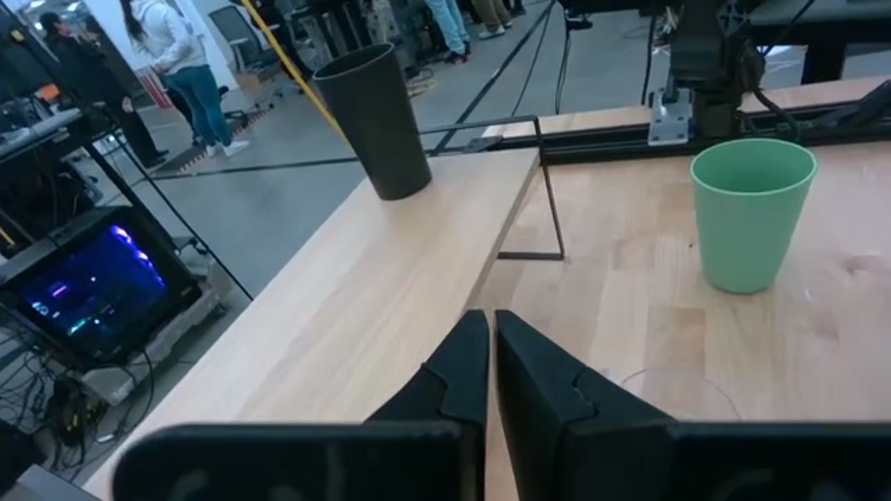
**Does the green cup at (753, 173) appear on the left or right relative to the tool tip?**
right

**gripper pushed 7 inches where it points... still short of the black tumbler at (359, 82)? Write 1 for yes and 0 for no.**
1

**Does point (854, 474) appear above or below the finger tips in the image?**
below

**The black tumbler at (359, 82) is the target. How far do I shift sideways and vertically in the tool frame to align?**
3.4 inches left / 2.5 inches up

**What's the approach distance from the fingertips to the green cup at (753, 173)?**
11.7 inches

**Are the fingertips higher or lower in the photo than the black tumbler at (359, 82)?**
lower

